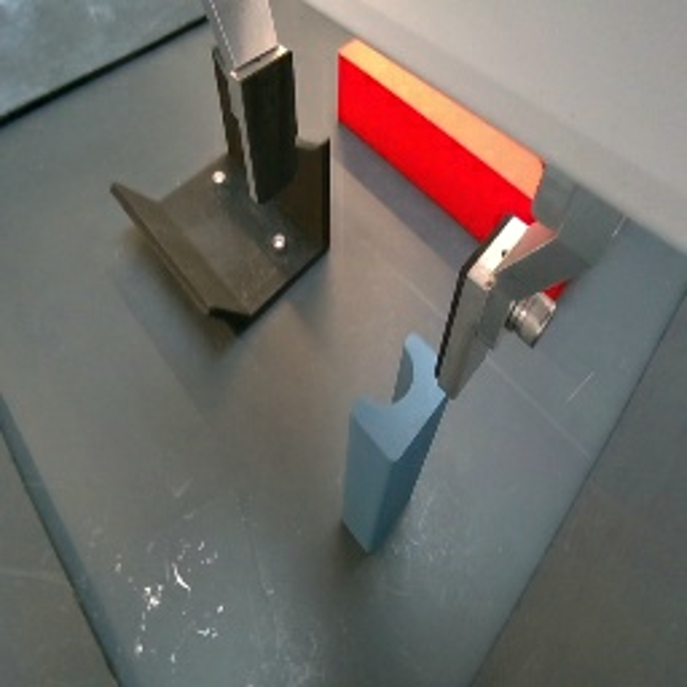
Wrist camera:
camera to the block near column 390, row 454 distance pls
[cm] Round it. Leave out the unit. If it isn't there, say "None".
15
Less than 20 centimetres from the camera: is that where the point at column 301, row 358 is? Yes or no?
no
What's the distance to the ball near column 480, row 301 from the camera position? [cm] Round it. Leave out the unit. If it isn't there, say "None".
None
